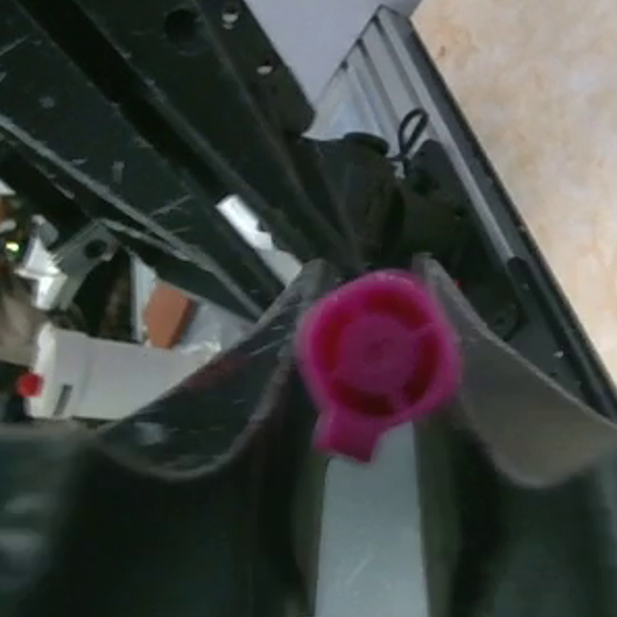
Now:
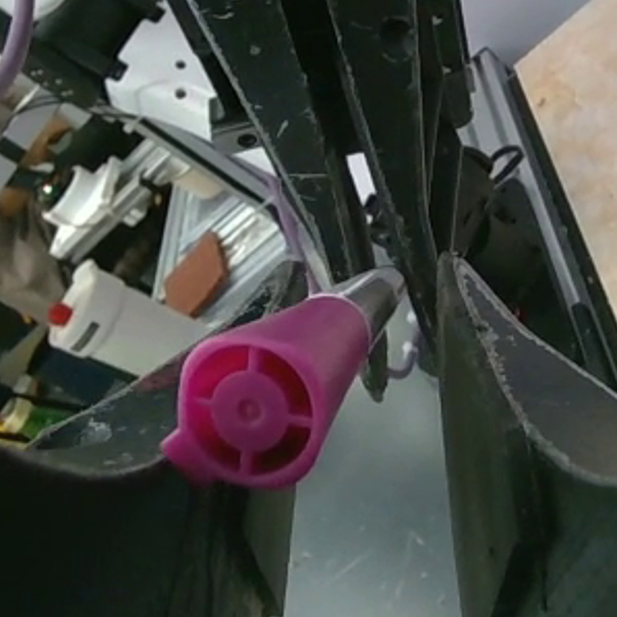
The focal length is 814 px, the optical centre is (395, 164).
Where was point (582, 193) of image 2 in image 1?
[496, 141]
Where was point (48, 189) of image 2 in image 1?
[14, 247]
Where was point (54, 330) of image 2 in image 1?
[32, 400]
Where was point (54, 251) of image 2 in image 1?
[41, 304]
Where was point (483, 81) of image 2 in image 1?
[385, 41]
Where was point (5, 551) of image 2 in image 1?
on the gripper
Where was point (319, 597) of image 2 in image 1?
[336, 606]
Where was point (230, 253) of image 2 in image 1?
hidden
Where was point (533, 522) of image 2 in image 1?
on the gripper
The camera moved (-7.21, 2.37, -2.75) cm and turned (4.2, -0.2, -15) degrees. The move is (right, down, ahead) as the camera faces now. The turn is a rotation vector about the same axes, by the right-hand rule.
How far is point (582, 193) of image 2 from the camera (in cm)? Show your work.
In image 1: (496, 141)
Lens distortion: small
Without the rotation = (496, 141) rotated by (-4.2, 0.2, 15) degrees = (494, 227)
Disparity in x = 494 - 582 = -88 px
Pixels from centre = 494 - 395 = 99 px
Depth = (focal length * move right - pixels from centre * move ahead) / disparity = (814 * (-7.21) - 99 * (-2.75)) / (-88) = (-5868.94 - (-272.25)) / (-88) = -5596.69 / (-88) = 63.6 cm
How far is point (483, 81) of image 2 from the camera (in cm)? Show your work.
In image 1: (385, 41)
Lens distortion: small
Without the rotation = (385, 41) rotated by (-4.2, 0.2, 15) degrees = (412, 103)
Disparity in x = 412 - 483 = -71 px
Pixels from centre = 412 - 395 = 17 px
Depth = (focal length * move right - pixels from centre * move ahead) / disparity = (814 * (-7.21) - 17 * (-2.75)) / (-71) = (-5868.94 - (-46.75)) / (-71) = -5822.19 / (-71) = 82.0 cm
